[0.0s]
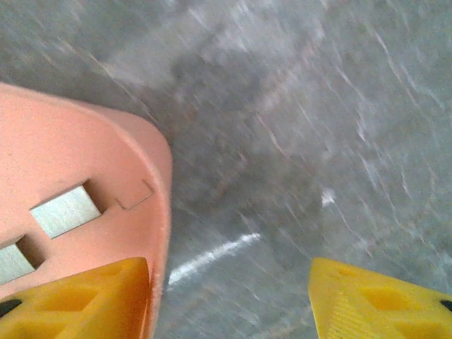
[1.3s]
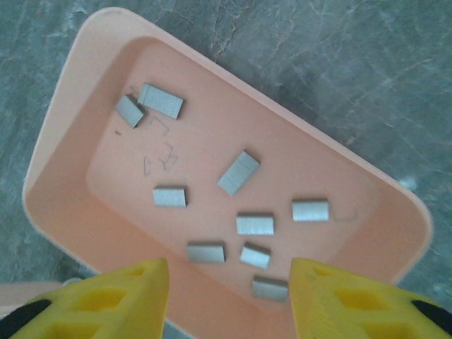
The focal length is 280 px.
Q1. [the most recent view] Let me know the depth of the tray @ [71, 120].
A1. about 157 mm

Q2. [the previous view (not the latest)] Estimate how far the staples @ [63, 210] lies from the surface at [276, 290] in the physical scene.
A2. about 85 mm

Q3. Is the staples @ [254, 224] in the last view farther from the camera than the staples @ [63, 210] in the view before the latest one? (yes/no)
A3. yes

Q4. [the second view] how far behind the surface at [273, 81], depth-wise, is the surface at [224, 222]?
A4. about 26 mm

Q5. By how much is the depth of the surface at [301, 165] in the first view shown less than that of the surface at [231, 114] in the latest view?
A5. 63 mm

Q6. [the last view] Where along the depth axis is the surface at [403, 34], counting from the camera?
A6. about 136 mm

